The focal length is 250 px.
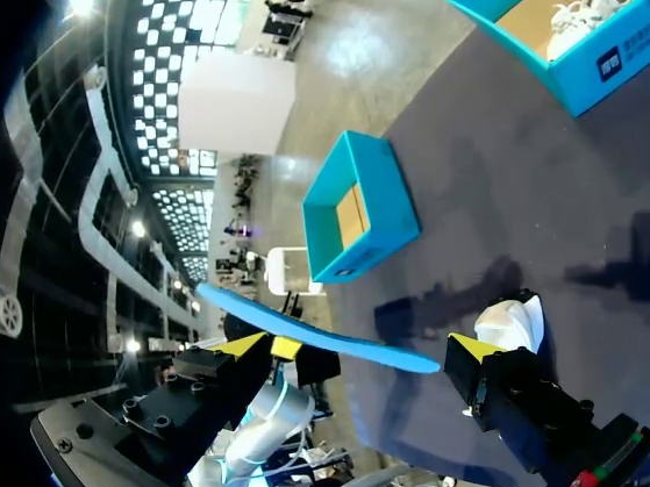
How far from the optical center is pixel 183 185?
6990 millimetres

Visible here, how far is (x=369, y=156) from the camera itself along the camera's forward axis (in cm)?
57.1

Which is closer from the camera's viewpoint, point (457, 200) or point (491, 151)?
point (491, 151)

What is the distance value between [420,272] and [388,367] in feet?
1.01

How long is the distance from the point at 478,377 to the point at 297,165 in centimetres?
450.6

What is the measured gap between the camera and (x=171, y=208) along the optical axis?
7.07 meters

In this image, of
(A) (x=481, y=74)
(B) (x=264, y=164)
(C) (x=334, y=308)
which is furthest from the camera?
(B) (x=264, y=164)

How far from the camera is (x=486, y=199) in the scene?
14.35 inches

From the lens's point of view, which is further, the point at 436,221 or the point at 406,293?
the point at 406,293

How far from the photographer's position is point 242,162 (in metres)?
7.15

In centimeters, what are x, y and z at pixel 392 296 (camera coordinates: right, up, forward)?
(17.5, -14.1, 61.5)

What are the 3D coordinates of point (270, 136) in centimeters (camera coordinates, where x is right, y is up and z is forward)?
(-145.9, 270.6, 574.3)

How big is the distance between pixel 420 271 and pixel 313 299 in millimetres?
3006

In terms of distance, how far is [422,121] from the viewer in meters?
0.51

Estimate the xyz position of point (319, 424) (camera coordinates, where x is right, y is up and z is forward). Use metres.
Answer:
(-0.223, -3.169, 3.454)

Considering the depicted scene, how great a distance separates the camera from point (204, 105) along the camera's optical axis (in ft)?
14.93

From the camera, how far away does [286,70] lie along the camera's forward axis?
505.6 centimetres

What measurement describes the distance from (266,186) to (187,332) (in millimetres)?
5428

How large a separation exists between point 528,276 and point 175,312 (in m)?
8.72

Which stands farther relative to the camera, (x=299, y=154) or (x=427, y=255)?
(x=299, y=154)

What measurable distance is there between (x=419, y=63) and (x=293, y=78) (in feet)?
15.46

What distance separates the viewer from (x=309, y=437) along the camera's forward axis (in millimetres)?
3781

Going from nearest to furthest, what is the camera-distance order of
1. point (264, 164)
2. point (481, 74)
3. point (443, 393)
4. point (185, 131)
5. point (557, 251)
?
1. point (557, 251)
2. point (481, 74)
3. point (443, 393)
4. point (185, 131)
5. point (264, 164)
